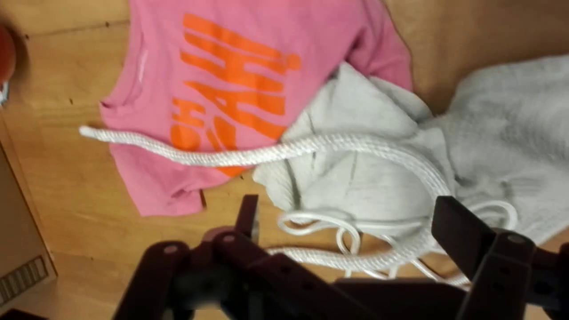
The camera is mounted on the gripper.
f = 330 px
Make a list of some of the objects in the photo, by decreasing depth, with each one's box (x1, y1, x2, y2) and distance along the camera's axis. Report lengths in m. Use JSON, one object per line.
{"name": "cardboard box", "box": [0, 147, 56, 315], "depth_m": 0.491}
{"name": "pink t-shirt", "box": [100, 0, 411, 216], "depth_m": 0.297}

